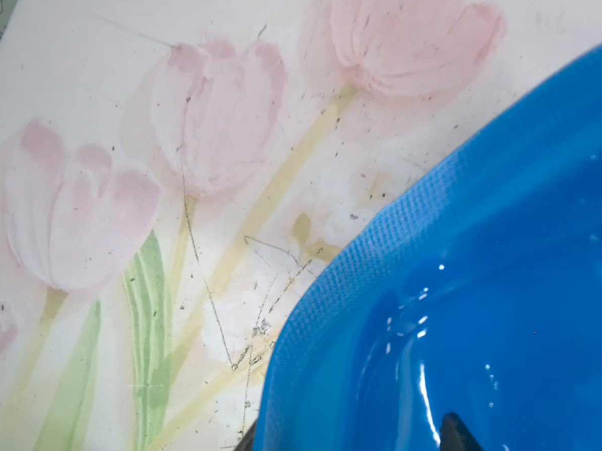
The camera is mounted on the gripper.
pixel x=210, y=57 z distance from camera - 0.246 m
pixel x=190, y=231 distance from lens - 0.238 m
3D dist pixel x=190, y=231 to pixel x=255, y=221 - 0.043 m
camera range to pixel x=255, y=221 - 0.230 m
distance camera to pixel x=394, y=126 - 0.218 m
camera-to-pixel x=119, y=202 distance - 0.250 m
